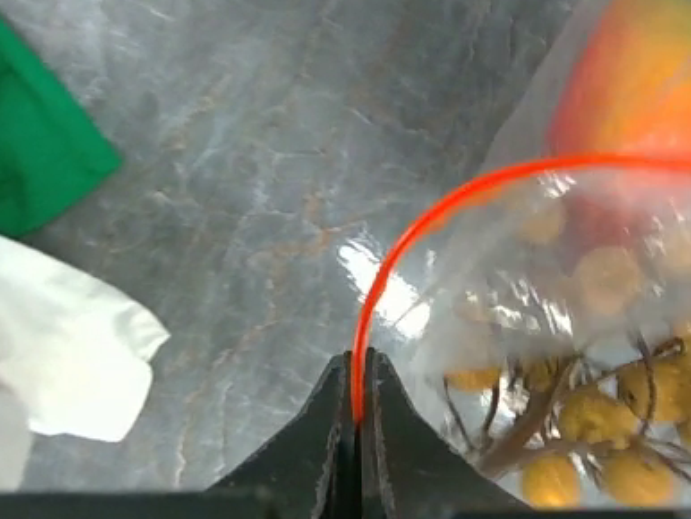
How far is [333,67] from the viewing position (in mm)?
326

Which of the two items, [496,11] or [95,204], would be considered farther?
[95,204]

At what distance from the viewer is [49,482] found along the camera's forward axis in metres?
0.400

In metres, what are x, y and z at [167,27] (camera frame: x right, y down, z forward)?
(-0.083, -0.108, 0.332)

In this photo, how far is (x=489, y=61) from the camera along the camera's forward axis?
317 millimetres

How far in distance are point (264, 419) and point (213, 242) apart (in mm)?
98

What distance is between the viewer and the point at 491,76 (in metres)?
0.318

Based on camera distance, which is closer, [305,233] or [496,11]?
[496,11]

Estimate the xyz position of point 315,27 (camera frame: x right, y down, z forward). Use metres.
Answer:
(-0.013, -0.106, 0.323)

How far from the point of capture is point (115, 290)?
364 mm

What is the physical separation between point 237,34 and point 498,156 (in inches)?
5.25

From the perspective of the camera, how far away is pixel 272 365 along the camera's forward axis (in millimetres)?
365

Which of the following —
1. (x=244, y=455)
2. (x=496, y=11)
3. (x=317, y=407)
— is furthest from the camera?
(x=244, y=455)

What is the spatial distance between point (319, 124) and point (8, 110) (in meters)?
0.147

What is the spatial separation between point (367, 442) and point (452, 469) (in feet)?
0.050

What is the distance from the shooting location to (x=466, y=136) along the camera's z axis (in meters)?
0.326

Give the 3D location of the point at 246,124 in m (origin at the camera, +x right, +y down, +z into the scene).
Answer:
(-0.047, -0.064, 0.338)

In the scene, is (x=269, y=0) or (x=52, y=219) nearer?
(x=269, y=0)

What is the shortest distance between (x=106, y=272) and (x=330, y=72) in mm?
153

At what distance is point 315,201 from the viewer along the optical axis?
34.2cm

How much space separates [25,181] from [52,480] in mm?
173

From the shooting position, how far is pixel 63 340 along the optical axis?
13.80 inches

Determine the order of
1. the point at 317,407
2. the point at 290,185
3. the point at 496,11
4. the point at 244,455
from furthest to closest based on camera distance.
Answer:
the point at 244,455 → the point at 290,185 → the point at 496,11 → the point at 317,407
